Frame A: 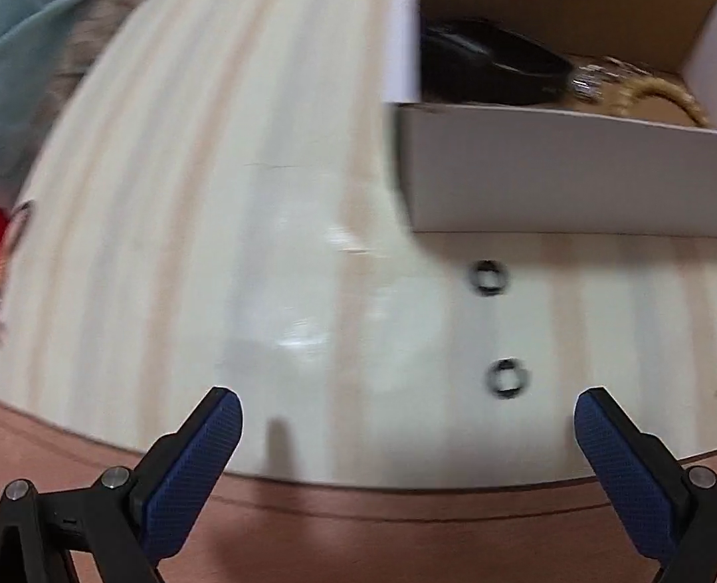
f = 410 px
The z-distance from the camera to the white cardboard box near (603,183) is 10.9 cm.
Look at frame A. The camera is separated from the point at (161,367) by 15.3 cm.
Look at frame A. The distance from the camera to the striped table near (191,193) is 17.8 cm.
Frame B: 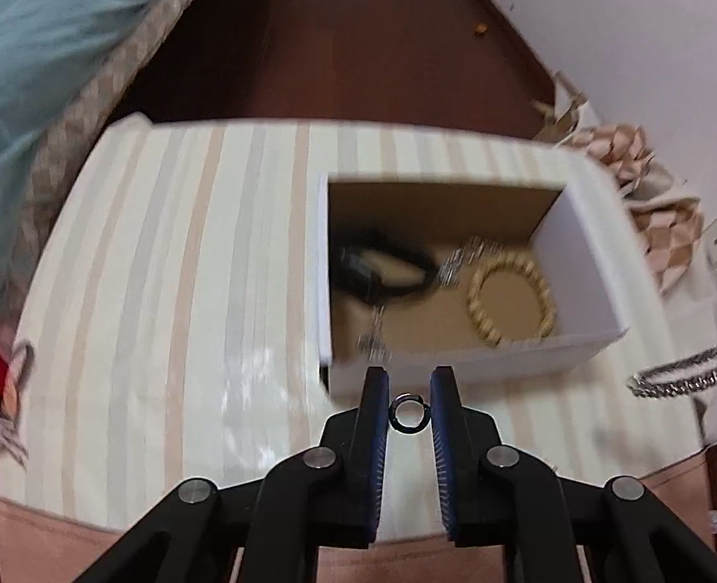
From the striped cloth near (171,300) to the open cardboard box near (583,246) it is 29.3 cm.
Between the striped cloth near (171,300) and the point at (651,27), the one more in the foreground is the striped cloth near (171,300).
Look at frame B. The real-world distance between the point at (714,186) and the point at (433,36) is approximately 118.6 cm.
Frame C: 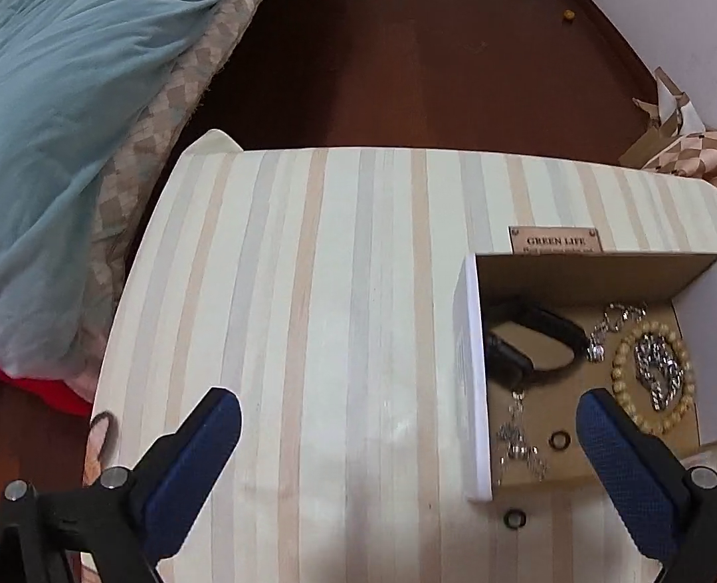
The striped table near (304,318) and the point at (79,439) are 76.4 cm apart.
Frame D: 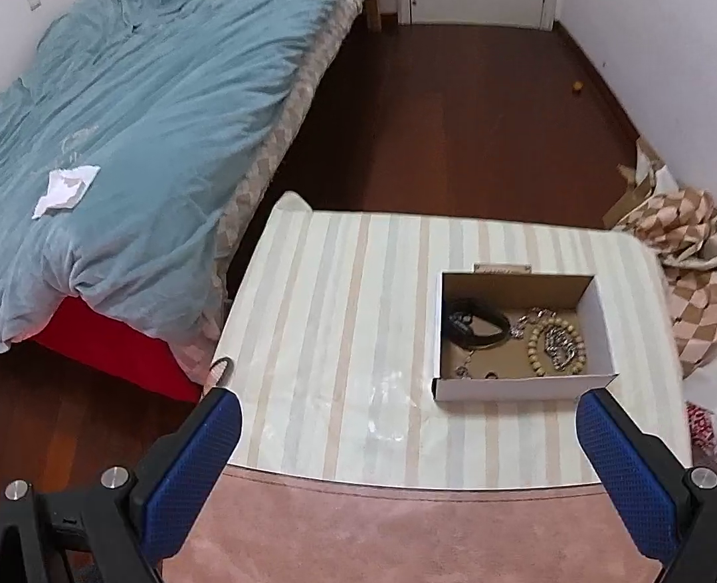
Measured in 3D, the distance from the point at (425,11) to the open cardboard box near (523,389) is 235.1 cm.
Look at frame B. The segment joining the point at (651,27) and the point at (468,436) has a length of 110.3 cm.
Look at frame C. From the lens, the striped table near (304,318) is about 27.0 cm away.
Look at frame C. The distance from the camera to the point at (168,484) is 7.2 cm.
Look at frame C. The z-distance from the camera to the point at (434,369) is 24.6 cm.
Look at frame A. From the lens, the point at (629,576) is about 10.0 cm away.
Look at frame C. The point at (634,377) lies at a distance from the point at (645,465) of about 20.0 cm.
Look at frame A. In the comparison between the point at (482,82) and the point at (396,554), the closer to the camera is the point at (396,554).
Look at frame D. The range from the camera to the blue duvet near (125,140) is 50.2 cm.
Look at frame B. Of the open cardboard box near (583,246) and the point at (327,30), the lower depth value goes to the open cardboard box near (583,246).
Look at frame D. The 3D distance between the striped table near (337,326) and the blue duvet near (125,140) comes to 41.5 cm.
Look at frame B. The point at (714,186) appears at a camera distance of 58.1 cm.
